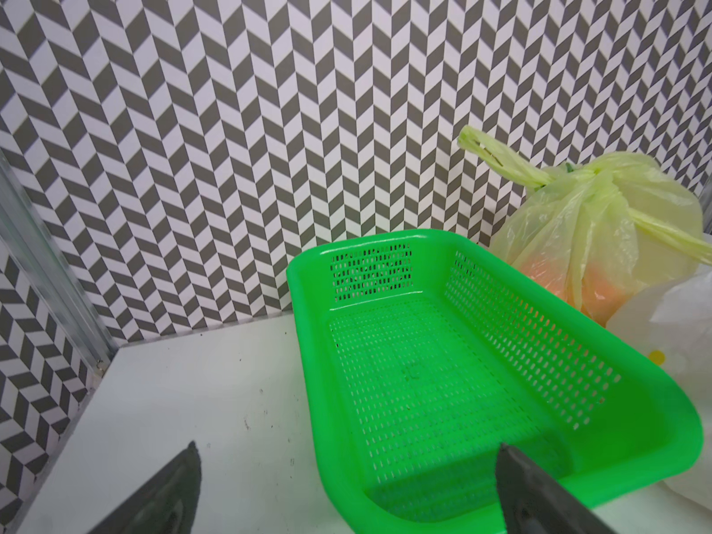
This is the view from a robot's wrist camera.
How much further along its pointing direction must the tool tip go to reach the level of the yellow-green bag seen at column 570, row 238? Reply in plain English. The approach-axis offset between the TCP and the yellow-green bag seen at column 570, row 238 is 25.8 centimetres.
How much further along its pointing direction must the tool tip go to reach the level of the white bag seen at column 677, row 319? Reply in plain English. The approach-axis offset between the TCP and the white bag seen at column 677, row 319 is 14.8 centimetres.
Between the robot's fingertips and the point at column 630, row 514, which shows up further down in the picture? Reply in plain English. In the picture, the point at column 630, row 514 appears further down.
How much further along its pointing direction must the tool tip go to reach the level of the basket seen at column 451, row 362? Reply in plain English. The approach-axis offset between the TCP and the basket seen at column 451, row 362 is 22.9 centimetres.
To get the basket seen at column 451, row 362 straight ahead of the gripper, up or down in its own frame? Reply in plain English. For pointing at the basket seen at column 451, row 362, the required vertical shift in the end effector's frame is down.
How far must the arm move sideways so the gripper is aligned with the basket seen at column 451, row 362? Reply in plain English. The left/right gap between the gripper fingers and the basket seen at column 451, row 362 measures 14.8 centimetres to the right.
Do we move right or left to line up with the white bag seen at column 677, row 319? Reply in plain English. Relative to my fingers, the white bag seen at column 677, row 319 is on my right.
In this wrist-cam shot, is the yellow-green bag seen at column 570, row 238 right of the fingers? yes
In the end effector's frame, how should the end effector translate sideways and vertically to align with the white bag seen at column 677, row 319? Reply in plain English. To center the white bag seen at column 677, row 319 on the tool axis, the gripper moves 28.9 centimetres to the right and 4.8 centimetres down.
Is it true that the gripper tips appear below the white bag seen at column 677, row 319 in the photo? Yes.
